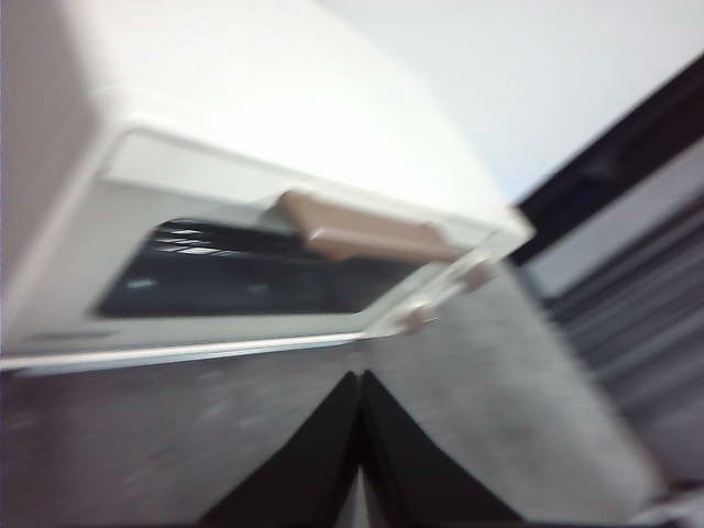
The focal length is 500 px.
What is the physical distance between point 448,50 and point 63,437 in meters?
0.695

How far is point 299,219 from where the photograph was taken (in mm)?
221

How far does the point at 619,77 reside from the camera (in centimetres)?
92.7

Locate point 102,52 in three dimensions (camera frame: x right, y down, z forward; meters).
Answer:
(-0.086, -0.071, 0.167)

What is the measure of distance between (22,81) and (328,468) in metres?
0.205

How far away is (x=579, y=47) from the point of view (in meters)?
0.834

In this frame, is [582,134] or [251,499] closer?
[251,499]

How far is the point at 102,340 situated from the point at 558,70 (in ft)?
2.778

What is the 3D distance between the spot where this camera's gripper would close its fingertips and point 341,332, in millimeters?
331

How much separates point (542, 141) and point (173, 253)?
0.930 metres

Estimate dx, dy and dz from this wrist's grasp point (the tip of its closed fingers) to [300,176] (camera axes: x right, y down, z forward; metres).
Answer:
(-0.027, -0.069, 0.098)

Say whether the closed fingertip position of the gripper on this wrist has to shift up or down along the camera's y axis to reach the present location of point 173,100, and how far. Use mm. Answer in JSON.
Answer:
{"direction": "up", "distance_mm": 88}

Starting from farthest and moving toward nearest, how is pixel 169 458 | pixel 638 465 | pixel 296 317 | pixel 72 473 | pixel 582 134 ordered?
pixel 582 134 > pixel 638 465 > pixel 296 317 > pixel 169 458 > pixel 72 473

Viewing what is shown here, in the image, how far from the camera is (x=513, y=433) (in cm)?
63.6

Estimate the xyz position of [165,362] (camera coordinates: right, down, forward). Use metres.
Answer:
(-0.137, 0.069, 0.353)

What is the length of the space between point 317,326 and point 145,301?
17.1 centimetres

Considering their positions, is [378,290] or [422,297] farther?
[422,297]

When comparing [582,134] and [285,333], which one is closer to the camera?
[285,333]

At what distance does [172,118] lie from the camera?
0.170 m

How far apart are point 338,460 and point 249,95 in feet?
0.583

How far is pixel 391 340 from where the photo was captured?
573mm

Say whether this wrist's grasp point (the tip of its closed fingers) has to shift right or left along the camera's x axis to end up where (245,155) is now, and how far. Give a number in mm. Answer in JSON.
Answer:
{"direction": "left", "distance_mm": 45}

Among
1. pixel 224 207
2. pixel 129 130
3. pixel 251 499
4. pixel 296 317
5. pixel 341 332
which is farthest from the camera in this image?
pixel 341 332

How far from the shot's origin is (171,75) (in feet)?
0.611

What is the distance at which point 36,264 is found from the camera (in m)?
0.199

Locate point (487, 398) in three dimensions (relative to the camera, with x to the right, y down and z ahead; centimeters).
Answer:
(16.5, 17.3, 64.6)

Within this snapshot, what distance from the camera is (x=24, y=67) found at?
7.84 inches
